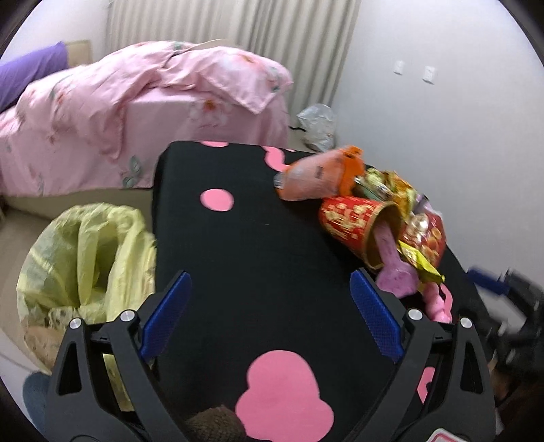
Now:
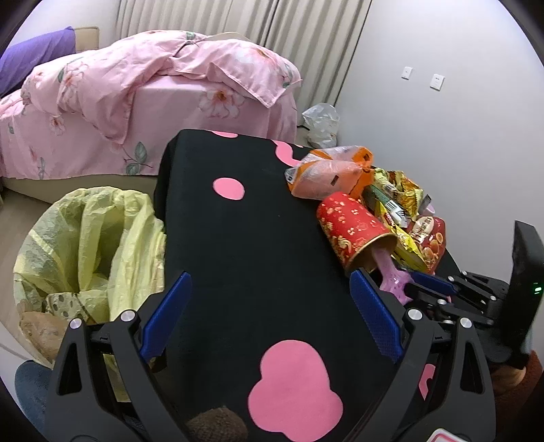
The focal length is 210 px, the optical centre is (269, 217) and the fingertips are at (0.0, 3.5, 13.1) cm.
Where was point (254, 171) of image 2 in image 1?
[243, 180]
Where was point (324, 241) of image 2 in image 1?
[315, 248]
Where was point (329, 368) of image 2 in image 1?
[318, 377]
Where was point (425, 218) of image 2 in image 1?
[419, 217]
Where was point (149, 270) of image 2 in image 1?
[141, 285]
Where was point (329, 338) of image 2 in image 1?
[319, 346]
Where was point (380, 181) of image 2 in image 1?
[372, 182]
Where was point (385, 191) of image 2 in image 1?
[377, 193]
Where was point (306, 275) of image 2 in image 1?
[295, 283]
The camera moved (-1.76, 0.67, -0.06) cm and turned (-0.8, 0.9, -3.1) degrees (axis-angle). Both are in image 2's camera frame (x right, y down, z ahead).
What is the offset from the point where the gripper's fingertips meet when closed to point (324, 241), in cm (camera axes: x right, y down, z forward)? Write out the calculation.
Same point in image 1: (315, 248)
Lens distortion: too large to triangulate
Depth ~ 23.9 cm
Right of the camera ~ 6.5 cm
Down from the camera ~ 2.8 cm
From the fingertips = (right, down, depth) - fingertips = (6.5, 2.8, 23.9) - (0.0, 3.5, 13.1) = (6.5, -0.7, 10.8) cm
Between the fingers? no
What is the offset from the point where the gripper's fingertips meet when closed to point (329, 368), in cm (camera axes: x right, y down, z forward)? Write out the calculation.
Same point in image 1: (318, 377)
Lens distortion: too large to triangulate
Depth ~ 13.0 cm
Right of the camera ~ 4.8 cm
Down from the camera ~ 12.1 cm
From the fingertips = (right, down, depth) - fingertips = (4.8, 12.1, 13.0) - (0.0, 3.5, 13.1) = (4.8, 8.6, -0.1) cm
Between the fingers? no
